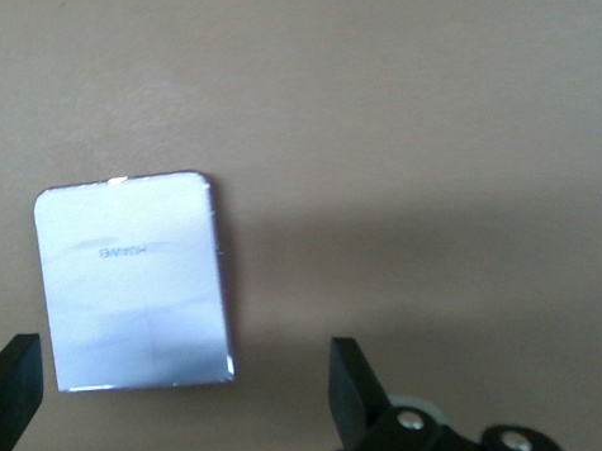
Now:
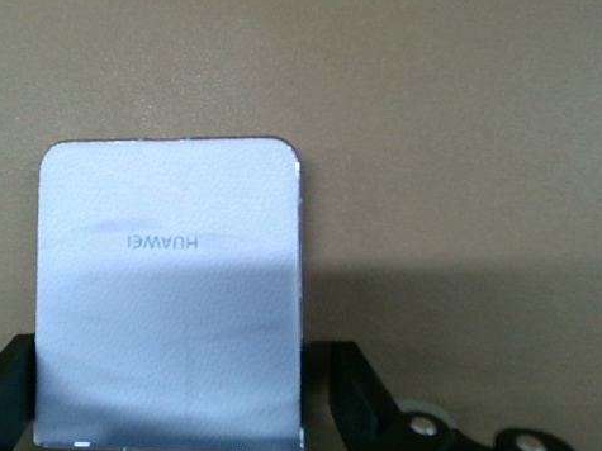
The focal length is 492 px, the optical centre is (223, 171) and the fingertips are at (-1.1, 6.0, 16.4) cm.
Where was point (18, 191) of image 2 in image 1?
[22, 226]
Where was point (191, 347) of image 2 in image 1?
[151, 318]
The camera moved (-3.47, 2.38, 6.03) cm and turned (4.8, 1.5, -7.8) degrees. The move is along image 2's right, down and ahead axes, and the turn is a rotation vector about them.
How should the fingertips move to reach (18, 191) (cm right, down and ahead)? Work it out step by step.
In image 1: (22, 226)
Lens distortion: small
Corrected for the turn = (22, 226) rotated by (-4.8, -1.5, 7.8) degrees = (-4, 239)
Parallax in y = 239 − 191 = 48 px
Pixels from centre = 239 − 171 = 68 px
Depth = (focal length × move down − pixels from centre × move ahead) ÷ parallax = (492 × 2.38 − 68 × 6.03) ÷ 48 = (1170.96 − 410.04) ÷ 48 = 760.92 ÷ 48 = 15.9 cm
Right of the camera = (x − centre x) × depth ÷ focal length = (18 − 223) × 15.9 ÷ 492 = -6.6 cm
Down from the camera = (y − centre y) × depth ÷ focal length = (191 − 171) × 15.9 ÷ 492 = 0.6 cm
Offset = (right, down, depth) − fingertips = (-6.6, 0.6, 15.9) − (-1.1, 6.0, 16.4) = (-5.5, -5.4, -0.5) cm
Between the fingers? no
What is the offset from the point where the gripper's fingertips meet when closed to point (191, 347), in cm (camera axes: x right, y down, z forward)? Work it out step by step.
In image 1: (151, 318)
Lens distortion: small
Corrected for the turn = (151, 318) rotated by (-4.8, -1.5, 7.8) degrees = (113, 352)
Parallax in x = 113 − 191 = -78 px
Pixels from centre = 113 − 223 = -110 px
Depth = (focal length × move right − pixels from centre × move ahead) ÷ parallax = (492 × (-3.47) − (-110) × 6.03) ÷ (-78) = (-1707.24 − (-663.3)) ÷ (-78) = -1043.94 ÷ (-78) = 13.4 cm
Right of the camera = (x − centre x) × depth ÷ focal length = (191 − 223) × 13.4 ÷ 492 = -0.9 cm
Down from the camera = (y − centre y) × depth ÷ focal length = (347 − 171) × 13.4 ÷ 492 = 4.8 cm
Offset = (right, down, depth) − fingertips = (-0.9, 4.8, 13.4) − (-1.1, 6.0, 16.4) = (0.2, -1.2, -3.0) cm
Between the fingers? maybe
